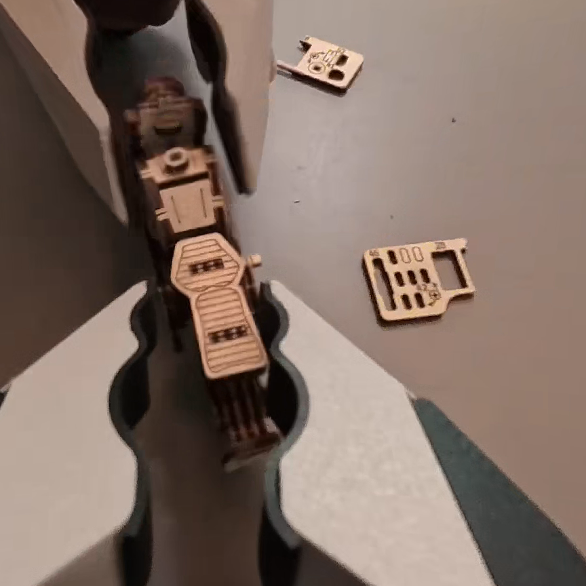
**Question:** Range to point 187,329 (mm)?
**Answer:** 182 millimeters

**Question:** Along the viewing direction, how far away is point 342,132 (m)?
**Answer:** 0.23 meters

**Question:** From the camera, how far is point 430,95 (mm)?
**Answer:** 249 millimeters

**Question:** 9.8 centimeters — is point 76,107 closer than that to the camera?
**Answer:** no

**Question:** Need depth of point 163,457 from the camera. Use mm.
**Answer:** 161 millimeters

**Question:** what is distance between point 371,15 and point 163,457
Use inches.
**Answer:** 9 inches

